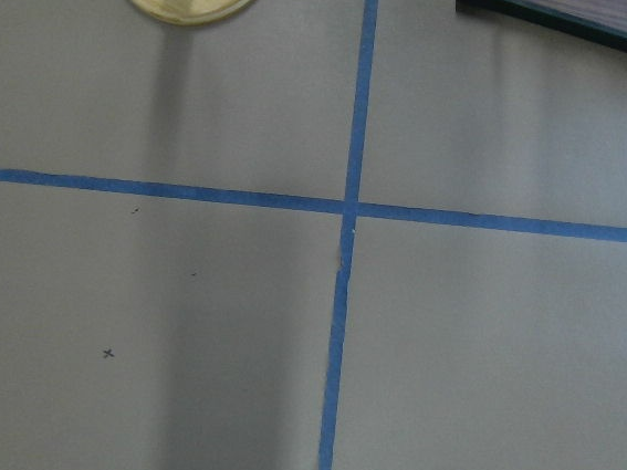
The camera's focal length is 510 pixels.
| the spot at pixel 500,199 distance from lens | 37 cm |
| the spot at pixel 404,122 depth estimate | 38 cm |
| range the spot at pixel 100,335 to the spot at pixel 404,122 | 27 cm |
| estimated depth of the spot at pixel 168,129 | 39 cm |
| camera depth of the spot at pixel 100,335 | 38 cm |
